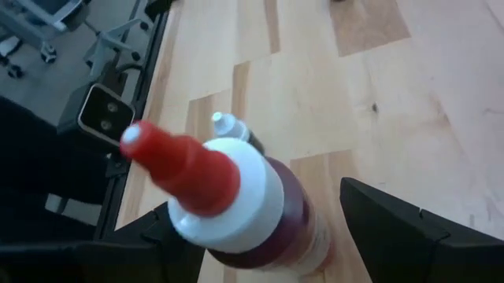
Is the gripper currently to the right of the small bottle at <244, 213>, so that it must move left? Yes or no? yes
